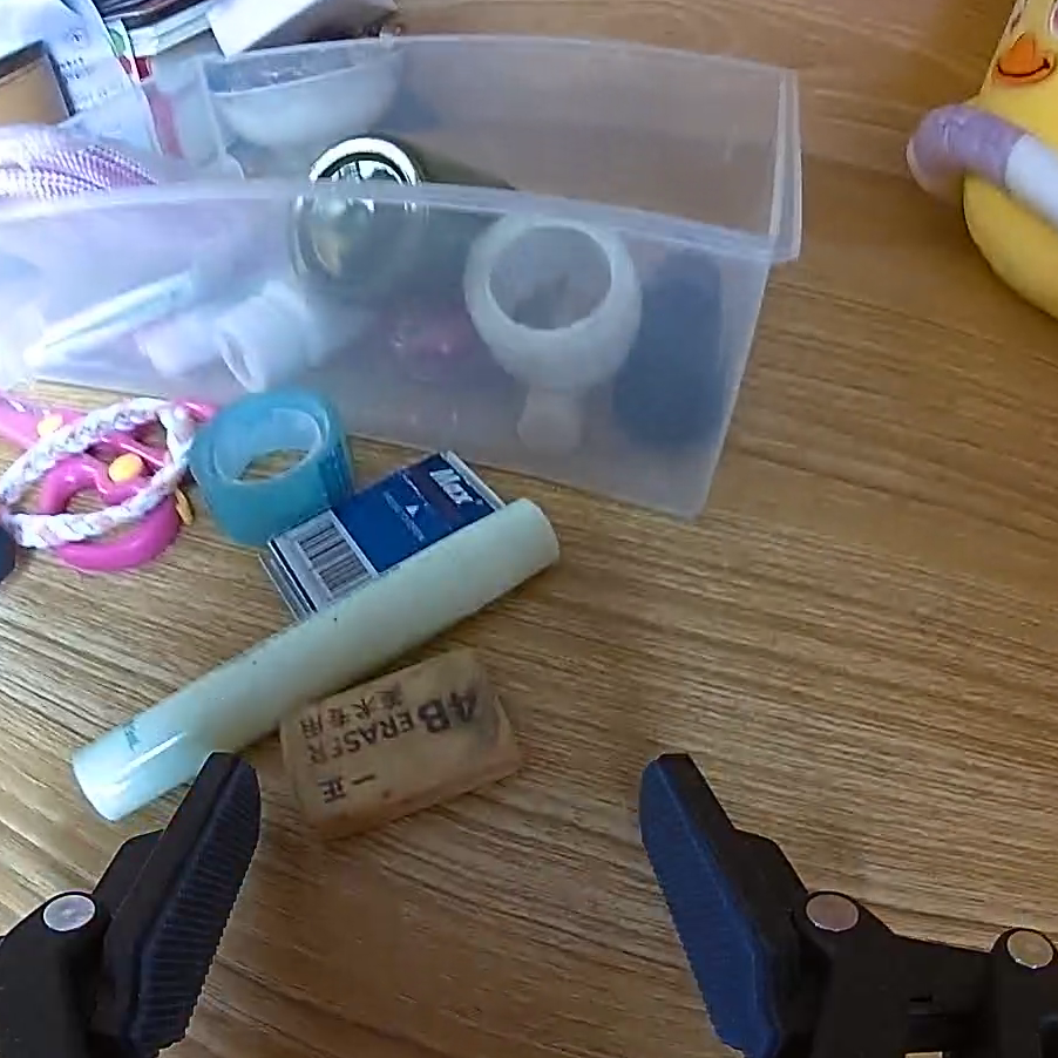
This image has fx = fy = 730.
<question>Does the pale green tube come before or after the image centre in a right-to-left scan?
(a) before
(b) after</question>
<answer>b</answer>
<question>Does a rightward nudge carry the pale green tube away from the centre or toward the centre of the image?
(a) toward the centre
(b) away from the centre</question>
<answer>a</answer>
